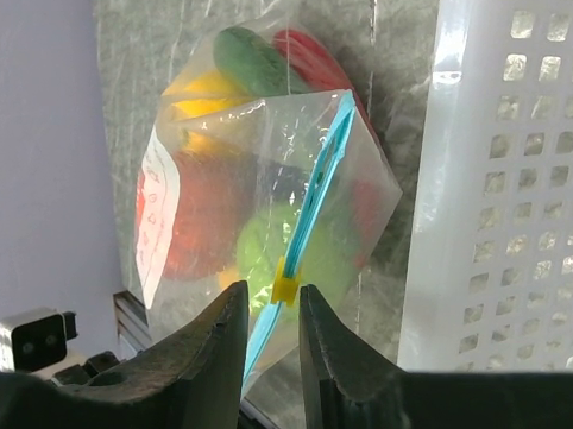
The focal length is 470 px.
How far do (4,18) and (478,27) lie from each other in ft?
2.189

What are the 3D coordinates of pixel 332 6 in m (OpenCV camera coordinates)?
(0.028, -0.128, 0.292)

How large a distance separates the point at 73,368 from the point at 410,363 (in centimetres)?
28.8

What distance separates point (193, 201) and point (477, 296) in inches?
6.01

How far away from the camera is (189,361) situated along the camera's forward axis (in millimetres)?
83

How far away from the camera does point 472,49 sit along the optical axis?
0.384ft

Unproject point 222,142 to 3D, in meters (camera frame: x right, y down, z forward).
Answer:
(-0.032, -0.036, 0.234)

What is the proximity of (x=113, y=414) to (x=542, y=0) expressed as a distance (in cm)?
13.4

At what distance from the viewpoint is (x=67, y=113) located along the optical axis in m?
0.667

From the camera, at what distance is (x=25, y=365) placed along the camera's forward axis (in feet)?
1.115

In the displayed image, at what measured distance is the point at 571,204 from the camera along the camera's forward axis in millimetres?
149

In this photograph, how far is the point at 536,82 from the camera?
0.419 ft

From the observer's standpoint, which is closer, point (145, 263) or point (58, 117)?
point (145, 263)

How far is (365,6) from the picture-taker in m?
0.272

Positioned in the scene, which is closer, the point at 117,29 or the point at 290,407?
the point at 290,407

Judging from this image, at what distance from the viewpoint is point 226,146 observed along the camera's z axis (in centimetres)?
23.3

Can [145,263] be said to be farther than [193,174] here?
Yes
